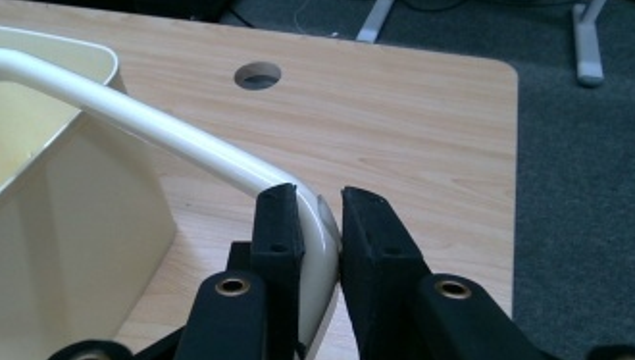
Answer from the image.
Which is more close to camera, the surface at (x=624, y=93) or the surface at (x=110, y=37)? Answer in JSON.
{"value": "surface at (x=110, y=37)"}
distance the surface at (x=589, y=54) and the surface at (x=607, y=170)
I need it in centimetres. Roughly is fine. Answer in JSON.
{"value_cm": 51}
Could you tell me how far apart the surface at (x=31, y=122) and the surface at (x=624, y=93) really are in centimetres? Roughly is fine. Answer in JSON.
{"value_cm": 165}
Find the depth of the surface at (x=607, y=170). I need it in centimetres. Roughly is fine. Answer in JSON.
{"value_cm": 120}
